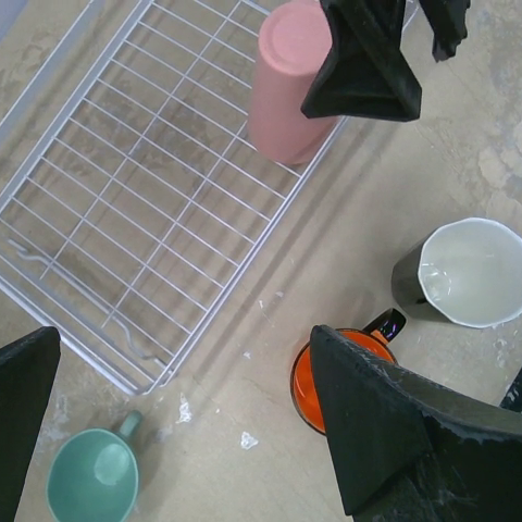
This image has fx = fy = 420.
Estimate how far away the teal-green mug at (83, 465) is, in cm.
39.5
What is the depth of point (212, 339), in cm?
44.5
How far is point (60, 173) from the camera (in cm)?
49.8
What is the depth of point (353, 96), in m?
0.26
